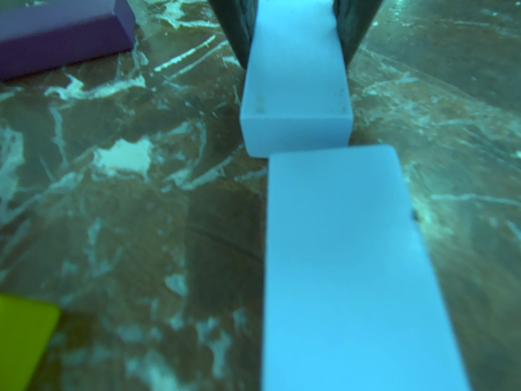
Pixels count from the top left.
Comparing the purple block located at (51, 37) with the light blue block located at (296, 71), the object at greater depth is the purple block.
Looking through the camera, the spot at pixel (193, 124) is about 8.9 cm away.
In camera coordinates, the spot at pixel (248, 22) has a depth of 7.7 cm.
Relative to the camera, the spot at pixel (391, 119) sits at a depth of 7.4 cm.
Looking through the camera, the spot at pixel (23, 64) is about 12.0 cm away.
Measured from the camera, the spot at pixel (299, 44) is 7.4 cm away.
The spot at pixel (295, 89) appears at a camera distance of 6.4 cm.
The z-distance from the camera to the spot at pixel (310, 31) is 7.7 cm.
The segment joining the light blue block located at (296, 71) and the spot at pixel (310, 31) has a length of 2.0 cm.
